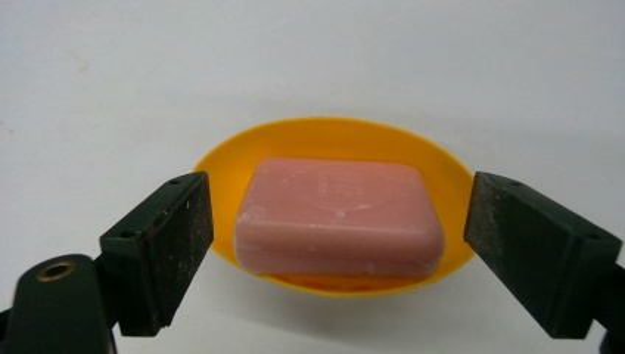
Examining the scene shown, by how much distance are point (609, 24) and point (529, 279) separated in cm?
23.4

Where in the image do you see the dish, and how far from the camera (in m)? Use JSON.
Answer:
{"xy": [333, 148], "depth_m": 0.151}

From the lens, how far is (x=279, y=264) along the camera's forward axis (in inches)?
4.56

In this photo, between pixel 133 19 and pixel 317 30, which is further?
pixel 133 19

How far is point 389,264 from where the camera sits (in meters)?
0.111

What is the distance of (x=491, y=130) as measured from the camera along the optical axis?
0.634 ft

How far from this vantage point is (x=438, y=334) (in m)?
0.159

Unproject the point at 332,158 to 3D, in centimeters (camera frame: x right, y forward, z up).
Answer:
(1.0, 15.4, 0.9)

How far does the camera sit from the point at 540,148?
18.6cm

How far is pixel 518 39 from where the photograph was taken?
21.3 centimetres

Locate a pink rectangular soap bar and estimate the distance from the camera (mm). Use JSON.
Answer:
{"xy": [339, 216], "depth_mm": 113}

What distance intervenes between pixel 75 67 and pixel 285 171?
235 mm

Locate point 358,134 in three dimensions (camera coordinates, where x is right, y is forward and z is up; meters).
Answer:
(0.021, 0.145, 0.019)

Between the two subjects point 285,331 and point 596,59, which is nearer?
point 285,331

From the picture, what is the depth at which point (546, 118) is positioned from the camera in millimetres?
192

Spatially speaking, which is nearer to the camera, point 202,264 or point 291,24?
point 202,264

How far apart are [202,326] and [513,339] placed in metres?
0.159

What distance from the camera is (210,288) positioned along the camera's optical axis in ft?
0.593

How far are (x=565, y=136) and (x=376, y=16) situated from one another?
14.5 centimetres
